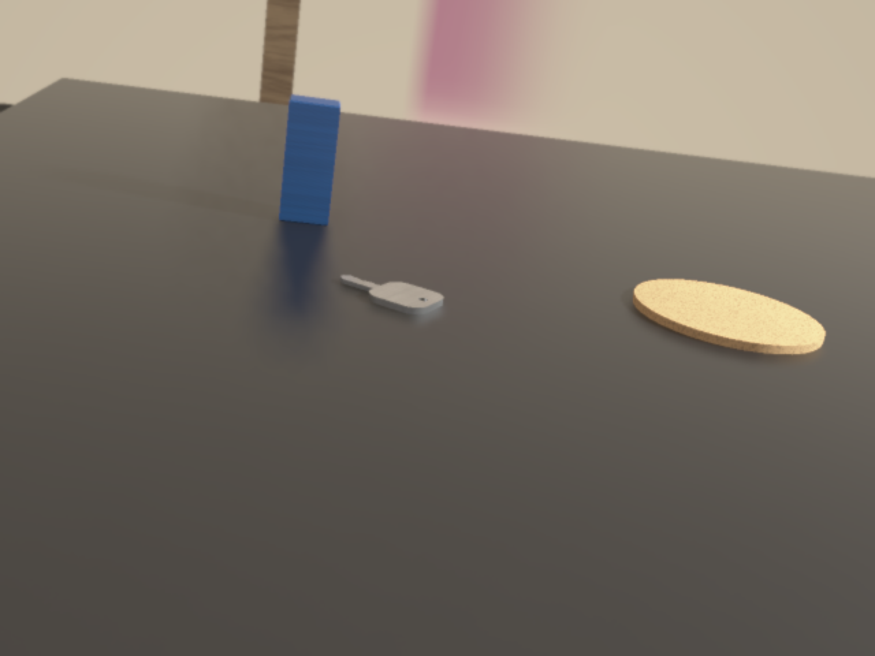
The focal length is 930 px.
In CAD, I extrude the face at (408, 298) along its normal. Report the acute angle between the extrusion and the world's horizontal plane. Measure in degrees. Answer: 89
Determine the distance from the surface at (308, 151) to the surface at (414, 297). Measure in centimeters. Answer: 13
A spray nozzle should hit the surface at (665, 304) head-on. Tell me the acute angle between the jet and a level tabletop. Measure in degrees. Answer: 90
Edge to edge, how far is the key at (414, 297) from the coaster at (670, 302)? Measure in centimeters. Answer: 10
